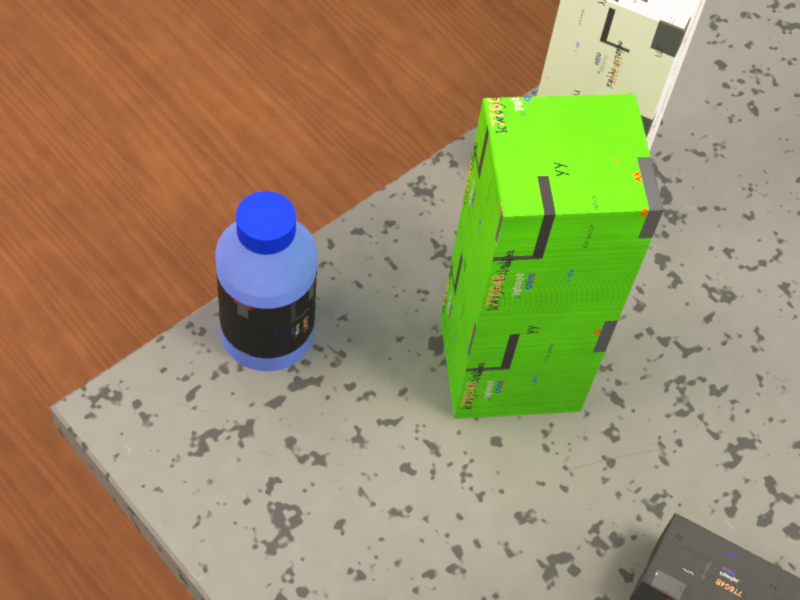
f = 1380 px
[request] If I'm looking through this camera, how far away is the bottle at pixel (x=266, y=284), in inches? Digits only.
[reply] 27.7
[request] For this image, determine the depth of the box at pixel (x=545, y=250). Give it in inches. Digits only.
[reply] 24.6
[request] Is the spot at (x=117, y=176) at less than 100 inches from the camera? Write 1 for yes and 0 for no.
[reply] 1
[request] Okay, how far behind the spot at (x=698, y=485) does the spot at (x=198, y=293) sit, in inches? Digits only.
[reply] 32.2
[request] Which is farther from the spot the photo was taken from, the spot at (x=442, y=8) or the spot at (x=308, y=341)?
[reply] spot at (x=442, y=8)
